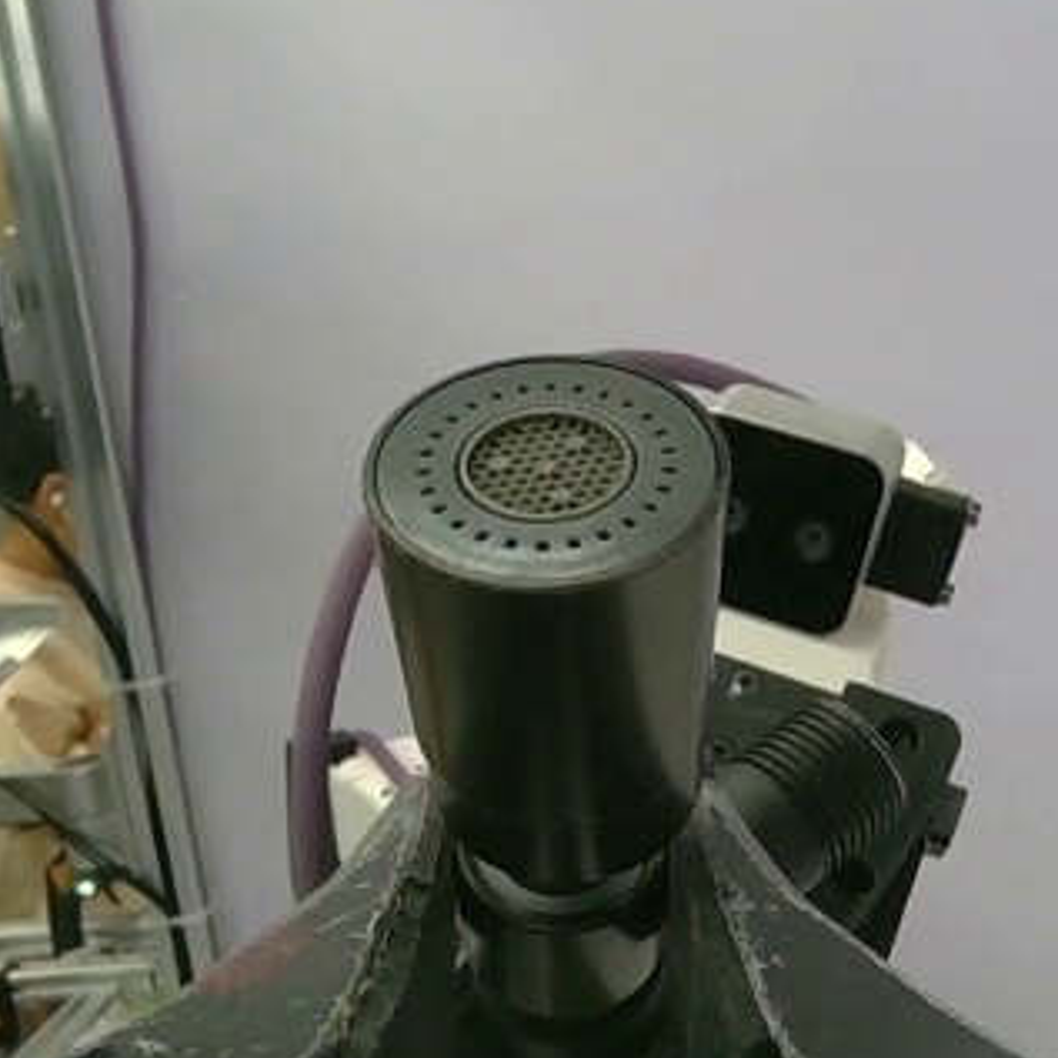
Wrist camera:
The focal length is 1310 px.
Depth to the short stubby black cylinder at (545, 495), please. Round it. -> It's about 11 centimetres away.
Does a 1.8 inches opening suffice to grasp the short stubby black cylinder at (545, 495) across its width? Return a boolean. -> true
